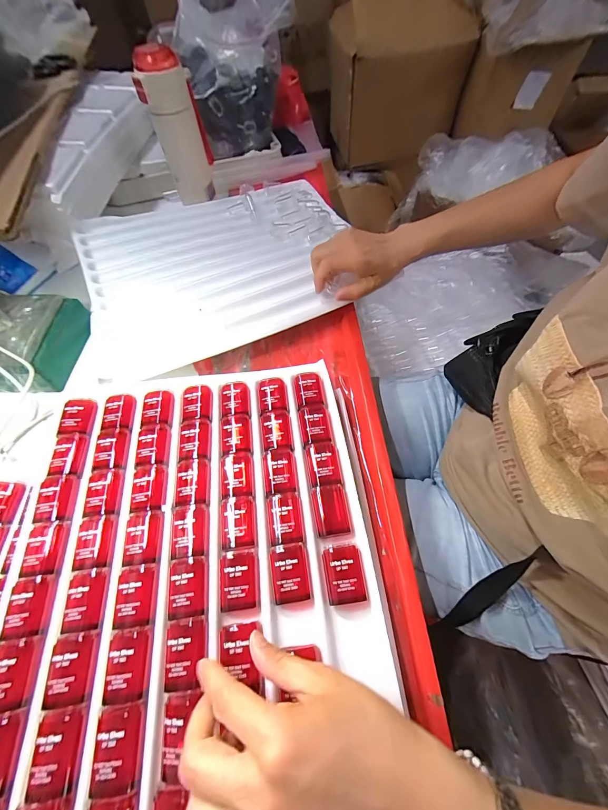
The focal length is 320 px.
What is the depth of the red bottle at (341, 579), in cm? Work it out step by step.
Opposite edges: (339, 545), (349, 604)
Real size ≈ 4.9 cm
Size in pixels = √((349 - 339)² + (604 - 545)²) = 60 px
Distance from the camera = focal length · real size / size in pixels = 320 · 4.9 / 60 = 26.1 cm
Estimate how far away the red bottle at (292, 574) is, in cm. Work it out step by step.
Opposite edges: (286, 545), (293, 603)
Real size ≈ 4.8 cm
Size in pixels = √((293 - 286)² + (603 - 545)²) = 58 px
Distance from the camera = focal length · real size / size in pixels = 320 · 4.8 / 58 = 26.5 cm
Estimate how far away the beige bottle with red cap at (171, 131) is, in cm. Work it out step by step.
Opposite edges: (148, 43), (201, 203)
Real size ≈ 26.4 cm
Size in pixels = √((201 - 148)² + (203 - 43)²) = 169 px
Distance from the camera = focal length · real size / size in pixels = 320 · 26.4 / 169 = 50.0 cm
